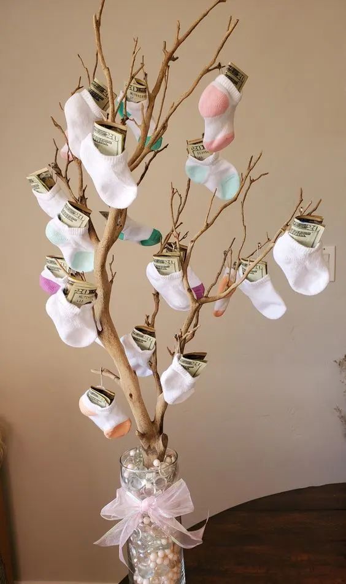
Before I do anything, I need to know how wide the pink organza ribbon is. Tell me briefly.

The pink organza ribbon is approximately 0.15 metres in width.

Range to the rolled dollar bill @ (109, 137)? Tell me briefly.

The range from the camera to the rolled dollar bill @ (109, 137) is 1.15 metres.

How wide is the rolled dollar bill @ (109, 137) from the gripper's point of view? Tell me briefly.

Measured across, the rolled dollar bill @ (109, 137) comes to 0.06 metres.

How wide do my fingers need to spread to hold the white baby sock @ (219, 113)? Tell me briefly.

The real-world width of the white baby sock @ (219, 113) is close to 0.05 metres.

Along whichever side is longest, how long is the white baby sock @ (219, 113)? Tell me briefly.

The object referred to as the white baby sock @ (219, 113) is roughly 0.12 metres long.

